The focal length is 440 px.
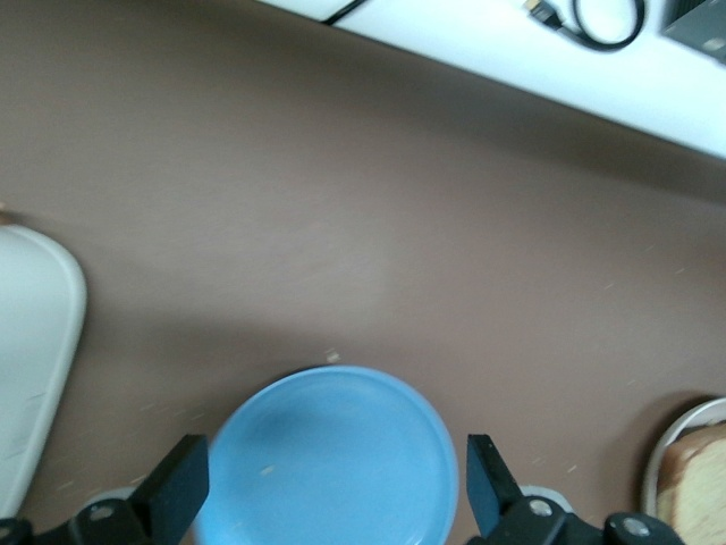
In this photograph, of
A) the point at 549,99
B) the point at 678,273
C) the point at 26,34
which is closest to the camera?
the point at 26,34

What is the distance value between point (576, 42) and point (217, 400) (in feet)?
1.50

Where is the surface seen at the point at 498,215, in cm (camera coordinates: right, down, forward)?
(11.9, -5.6, 39.8)

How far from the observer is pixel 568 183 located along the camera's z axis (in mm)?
414

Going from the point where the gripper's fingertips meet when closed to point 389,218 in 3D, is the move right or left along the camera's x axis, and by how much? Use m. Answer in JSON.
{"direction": "right", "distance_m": 0.030}

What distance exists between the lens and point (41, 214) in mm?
318

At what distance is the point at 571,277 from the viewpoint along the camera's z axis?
41.3 cm

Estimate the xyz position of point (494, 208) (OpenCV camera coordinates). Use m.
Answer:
(0.115, -0.063, 0.397)

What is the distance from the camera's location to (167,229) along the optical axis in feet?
1.10

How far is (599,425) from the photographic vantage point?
41.7 cm

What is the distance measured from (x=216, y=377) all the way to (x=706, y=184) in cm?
51.0

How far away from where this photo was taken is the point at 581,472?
0.41 m

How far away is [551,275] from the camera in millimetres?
409

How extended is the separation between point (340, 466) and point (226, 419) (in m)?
0.10

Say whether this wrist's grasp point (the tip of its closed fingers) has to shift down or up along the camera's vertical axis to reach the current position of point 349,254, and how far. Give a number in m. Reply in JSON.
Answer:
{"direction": "up", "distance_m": 0.081}

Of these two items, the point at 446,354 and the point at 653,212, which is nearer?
the point at 446,354

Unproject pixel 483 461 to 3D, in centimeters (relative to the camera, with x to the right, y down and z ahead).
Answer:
(3.4, 5.3, 12.7)

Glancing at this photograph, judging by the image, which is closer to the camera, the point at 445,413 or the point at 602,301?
the point at 445,413

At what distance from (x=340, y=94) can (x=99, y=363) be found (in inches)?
11.20

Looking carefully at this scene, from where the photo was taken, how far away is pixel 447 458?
1.168 feet

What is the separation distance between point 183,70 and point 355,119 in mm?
140

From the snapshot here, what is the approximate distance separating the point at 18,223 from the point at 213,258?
0.14 meters

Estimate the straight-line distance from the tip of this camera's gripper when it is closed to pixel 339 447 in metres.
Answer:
0.21

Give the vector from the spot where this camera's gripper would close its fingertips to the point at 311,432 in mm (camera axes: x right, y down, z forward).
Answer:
(-34, 61, 187)

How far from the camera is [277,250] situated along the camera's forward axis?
1.165 feet

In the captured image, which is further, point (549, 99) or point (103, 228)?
point (549, 99)

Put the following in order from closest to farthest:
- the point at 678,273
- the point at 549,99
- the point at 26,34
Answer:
the point at 26,34
the point at 549,99
the point at 678,273
